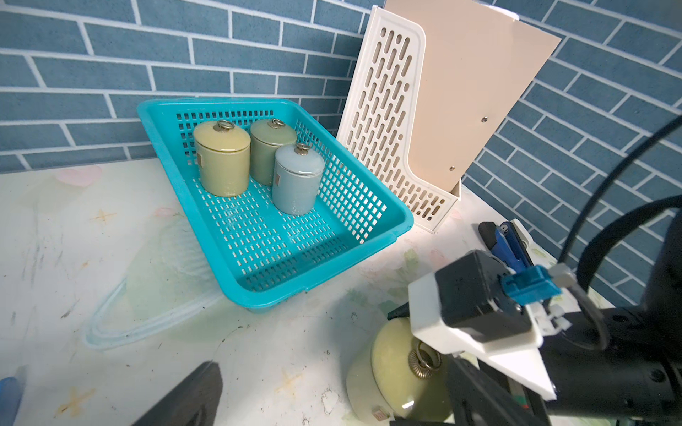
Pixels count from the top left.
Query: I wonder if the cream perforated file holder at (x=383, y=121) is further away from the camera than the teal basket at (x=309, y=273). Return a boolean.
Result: true
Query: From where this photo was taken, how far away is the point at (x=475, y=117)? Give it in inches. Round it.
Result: ~15in
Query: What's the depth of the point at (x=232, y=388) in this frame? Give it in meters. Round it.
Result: ~0.24m
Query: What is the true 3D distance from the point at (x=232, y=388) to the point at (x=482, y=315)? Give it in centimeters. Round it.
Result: ~25cm
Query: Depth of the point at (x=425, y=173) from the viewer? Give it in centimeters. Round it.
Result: ~45cm
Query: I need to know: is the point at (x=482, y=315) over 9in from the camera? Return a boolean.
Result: false
